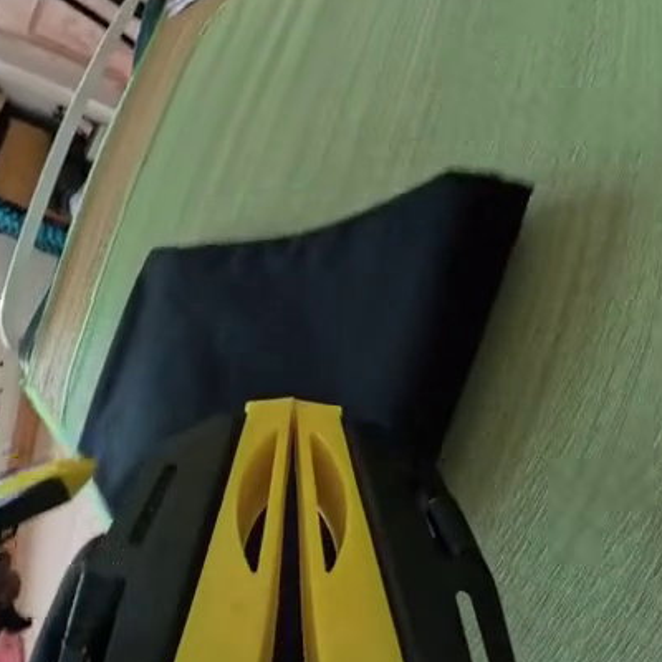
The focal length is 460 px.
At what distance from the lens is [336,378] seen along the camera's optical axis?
25.5cm

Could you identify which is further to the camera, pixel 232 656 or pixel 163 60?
pixel 163 60

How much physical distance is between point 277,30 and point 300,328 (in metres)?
0.390

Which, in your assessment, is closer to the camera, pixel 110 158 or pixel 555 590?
pixel 555 590

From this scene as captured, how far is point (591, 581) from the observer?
15.1cm

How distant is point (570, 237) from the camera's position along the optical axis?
0.675 ft

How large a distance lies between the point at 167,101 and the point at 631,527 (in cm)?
75.8

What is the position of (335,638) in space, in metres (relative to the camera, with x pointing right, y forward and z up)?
(0.001, 0.060, -0.046)

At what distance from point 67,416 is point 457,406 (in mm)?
549

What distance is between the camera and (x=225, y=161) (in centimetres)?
46.3

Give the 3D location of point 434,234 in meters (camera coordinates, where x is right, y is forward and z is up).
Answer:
(0.051, 0.230, 0.049)

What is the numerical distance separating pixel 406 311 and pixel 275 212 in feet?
0.605

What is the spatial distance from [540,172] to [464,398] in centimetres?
12.3

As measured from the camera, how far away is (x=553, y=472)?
17.8cm

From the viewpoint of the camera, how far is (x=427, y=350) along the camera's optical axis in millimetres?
219

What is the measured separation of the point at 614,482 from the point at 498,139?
18.7 cm

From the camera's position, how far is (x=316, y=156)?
35.8 centimetres

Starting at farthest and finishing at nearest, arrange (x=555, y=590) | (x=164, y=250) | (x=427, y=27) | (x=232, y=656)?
(x=164, y=250)
(x=427, y=27)
(x=555, y=590)
(x=232, y=656)

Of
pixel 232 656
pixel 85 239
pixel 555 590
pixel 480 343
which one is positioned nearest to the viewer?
pixel 232 656

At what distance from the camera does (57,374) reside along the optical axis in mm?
655

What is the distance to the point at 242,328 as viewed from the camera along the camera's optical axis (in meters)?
0.325

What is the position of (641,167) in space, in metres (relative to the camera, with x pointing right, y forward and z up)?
(0.144, 0.189, 0.081)

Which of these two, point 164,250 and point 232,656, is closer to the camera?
point 232,656
